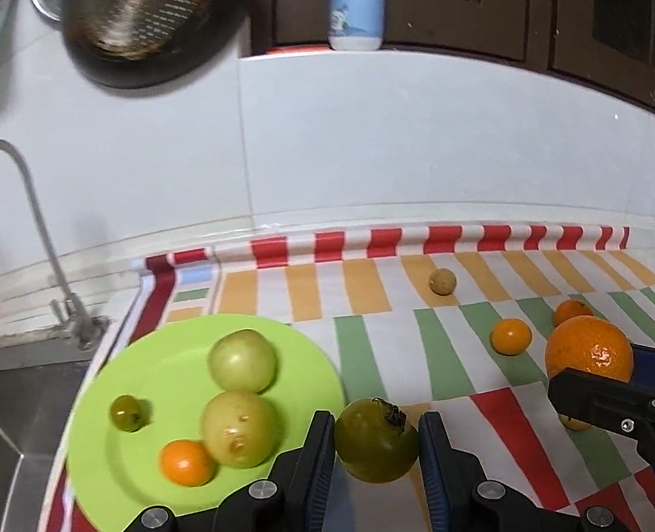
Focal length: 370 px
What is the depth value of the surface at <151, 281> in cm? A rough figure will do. 43
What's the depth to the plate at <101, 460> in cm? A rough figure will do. 20
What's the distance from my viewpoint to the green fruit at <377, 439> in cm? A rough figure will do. 10
